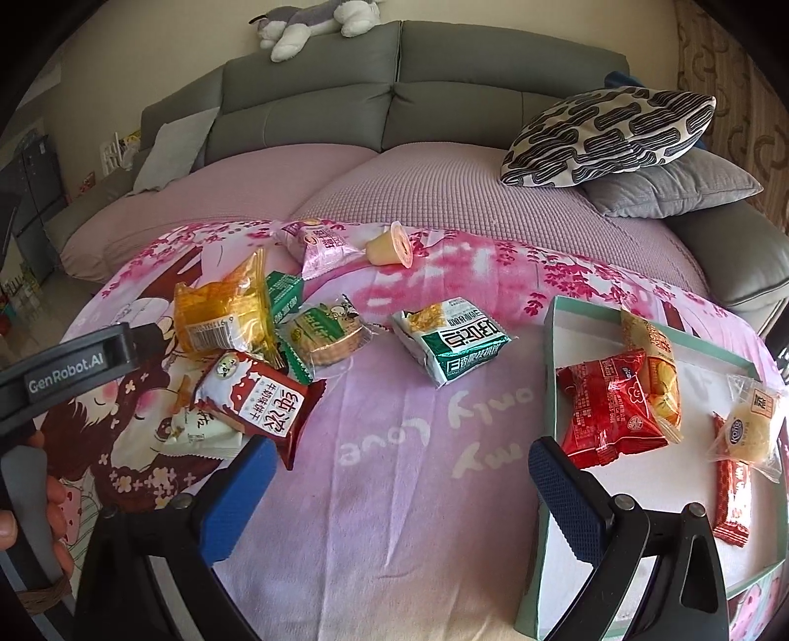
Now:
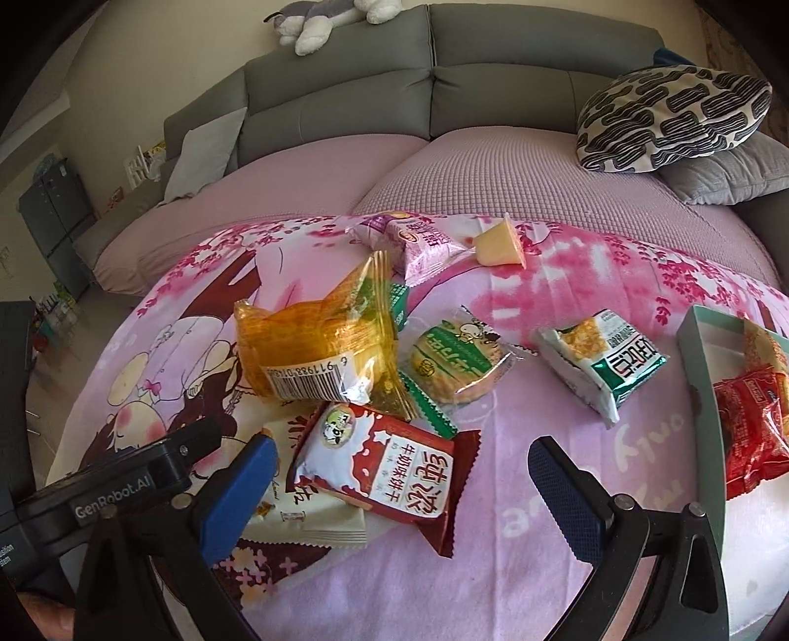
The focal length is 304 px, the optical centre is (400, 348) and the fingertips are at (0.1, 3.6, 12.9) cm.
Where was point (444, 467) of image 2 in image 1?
[295, 402]
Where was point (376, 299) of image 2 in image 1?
[255, 279]
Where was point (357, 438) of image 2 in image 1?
[238, 374]
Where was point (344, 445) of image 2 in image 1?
[229, 378]
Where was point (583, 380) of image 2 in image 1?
[419, 350]
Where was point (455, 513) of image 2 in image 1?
[300, 437]
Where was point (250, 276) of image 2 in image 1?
[195, 268]
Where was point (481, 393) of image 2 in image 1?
[338, 357]
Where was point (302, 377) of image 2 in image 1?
[207, 331]
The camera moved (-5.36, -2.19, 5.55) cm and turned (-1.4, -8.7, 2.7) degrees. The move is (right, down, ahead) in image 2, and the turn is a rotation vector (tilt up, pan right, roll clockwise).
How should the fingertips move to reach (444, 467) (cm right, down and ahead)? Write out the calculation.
Match in image 1: (295, 402)
Lens distortion: too large to triangulate
Depth: about 12.4 cm
Right of the camera: about 1.9 cm
Down from the camera: about 5.2 cm
From the fingertips = (right, down, depth) - fingertips = (1.9, 5.2, 12.4) - (0.1, 3.6, 12.9) = (1.8, 1.6, -0.5) cm
If I closed now, would that point be between the fingertips? maybe
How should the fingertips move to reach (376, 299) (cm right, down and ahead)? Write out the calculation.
Match in image 1: (255, 279)
Lens distortion: too large to triangulate
Depth: about 12.2 cm
Right of the camera = (x - centre x) * depth / focal length = (376 - 400) * 12.2 / 304 = -1.0 cm
Down from the camera = (y - centre y) * depth / focal length = (299 - 348) * 12.2 / 304 = -2.0 cm
From the fingertips = (right, down, depth) - fingertips = (-1.0, -2.0, 12.2) - (0.1, 3.6, 12.9) = (-1.1, -5.6, -0.7) cm
If I closed now, would that point be between the fingertips? no
